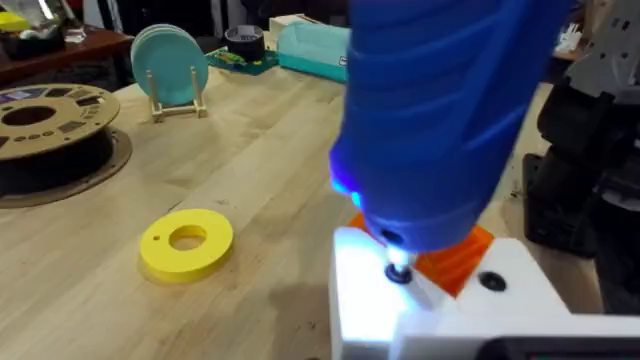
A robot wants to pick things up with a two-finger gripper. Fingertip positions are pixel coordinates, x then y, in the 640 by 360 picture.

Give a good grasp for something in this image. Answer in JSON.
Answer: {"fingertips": [[191, 246], [242, 233]]}

